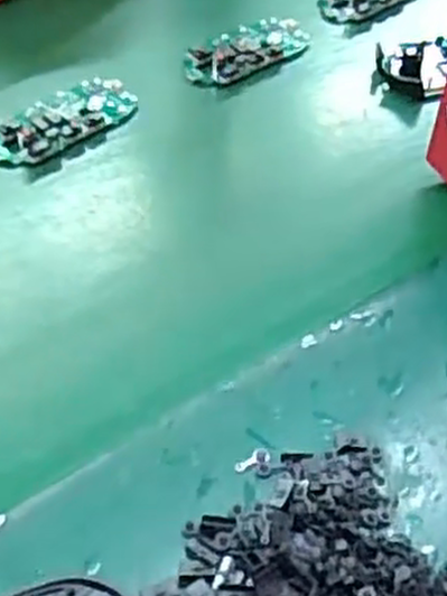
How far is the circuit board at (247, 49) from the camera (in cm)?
60.1
